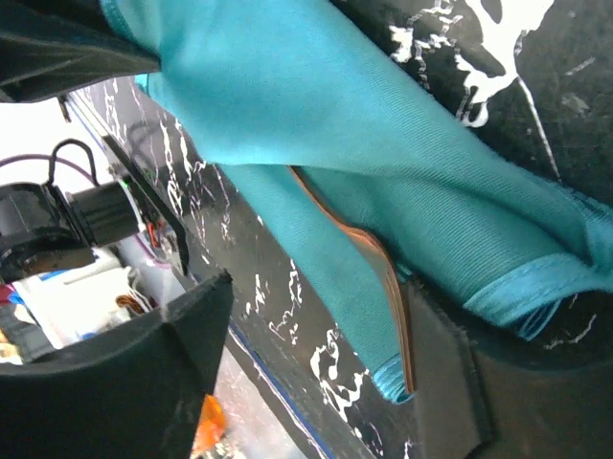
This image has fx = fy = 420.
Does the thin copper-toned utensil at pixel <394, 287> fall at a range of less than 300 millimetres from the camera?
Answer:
yes
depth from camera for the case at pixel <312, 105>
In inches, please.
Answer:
5.3
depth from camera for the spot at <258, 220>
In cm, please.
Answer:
24.4
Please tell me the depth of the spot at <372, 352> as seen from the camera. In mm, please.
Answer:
161
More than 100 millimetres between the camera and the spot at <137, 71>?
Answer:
yes
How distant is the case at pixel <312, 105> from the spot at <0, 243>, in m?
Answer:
0.349
